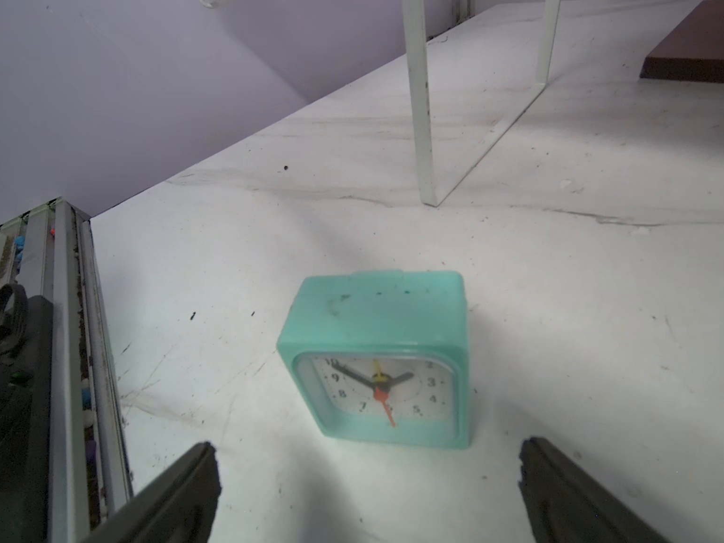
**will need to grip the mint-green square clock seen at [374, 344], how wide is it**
From the image, the width of the mint-green square clock seen at [374, 344] is estimated at 5.8cm.

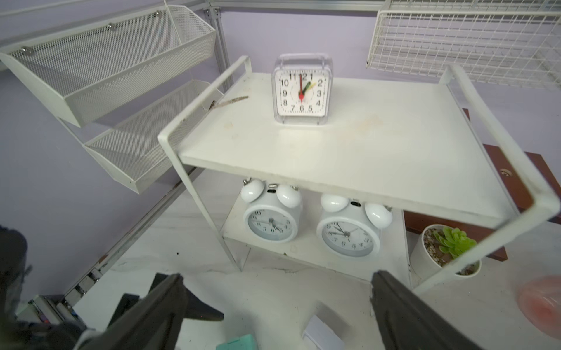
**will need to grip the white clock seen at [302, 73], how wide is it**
From the image, the width of the white clock seen at [302, 73] is estimated at 5.8cm.

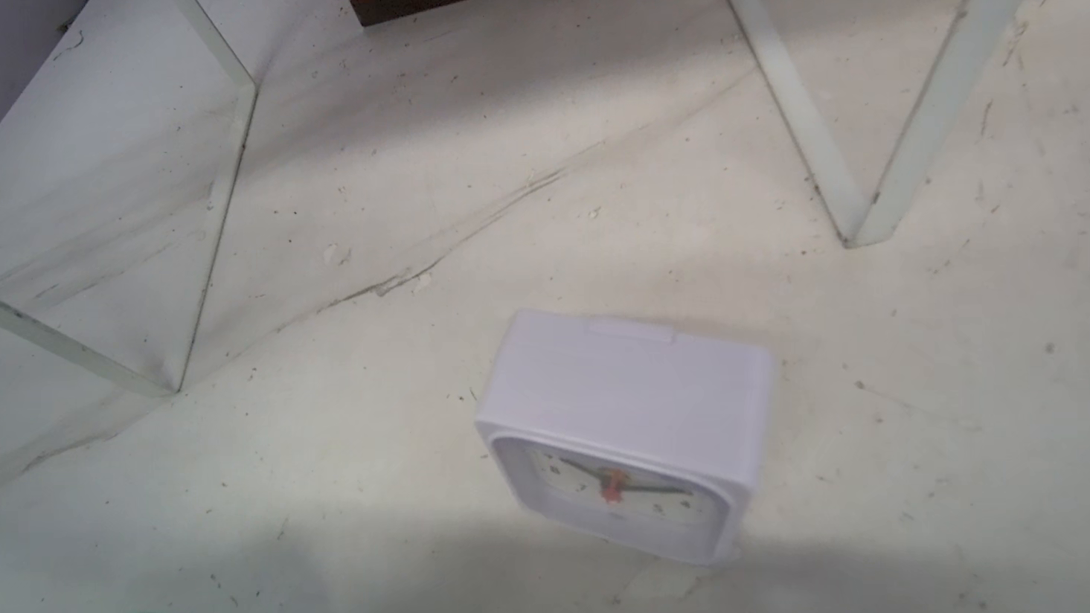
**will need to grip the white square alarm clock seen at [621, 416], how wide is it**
From the image, the width of the white square alarm clock seen at [621, 416] is estimated at 5.9cm.

